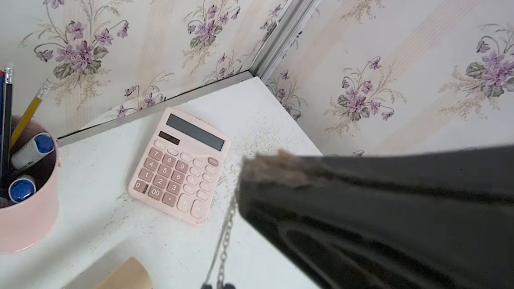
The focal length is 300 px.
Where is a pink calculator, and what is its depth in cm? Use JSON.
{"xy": [179, 168], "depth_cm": 44.2}
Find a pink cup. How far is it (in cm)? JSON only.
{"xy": [3, 230], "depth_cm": 27.1}
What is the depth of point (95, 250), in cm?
35.9
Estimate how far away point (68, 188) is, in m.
0.386
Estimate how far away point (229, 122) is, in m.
0.568
